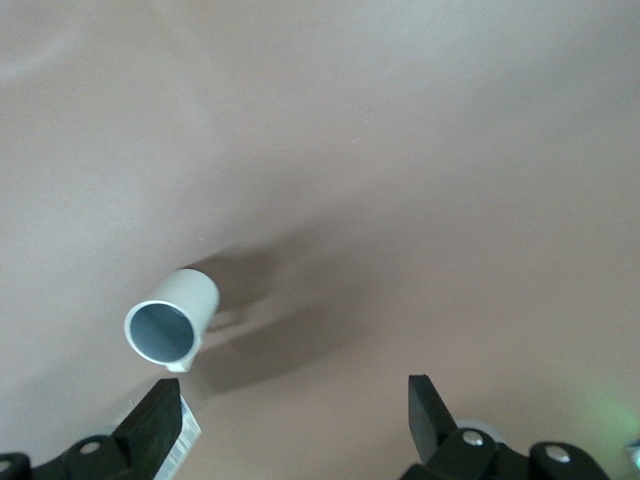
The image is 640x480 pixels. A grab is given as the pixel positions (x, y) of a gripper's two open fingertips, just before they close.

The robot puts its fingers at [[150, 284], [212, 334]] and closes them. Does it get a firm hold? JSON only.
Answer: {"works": true}

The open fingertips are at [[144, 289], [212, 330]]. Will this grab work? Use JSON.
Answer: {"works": true}

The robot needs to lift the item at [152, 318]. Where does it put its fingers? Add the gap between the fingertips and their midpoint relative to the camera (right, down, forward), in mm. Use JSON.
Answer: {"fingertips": [[141, 293], [210, 333]], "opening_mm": 90, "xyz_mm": [-168, 84, 446]}

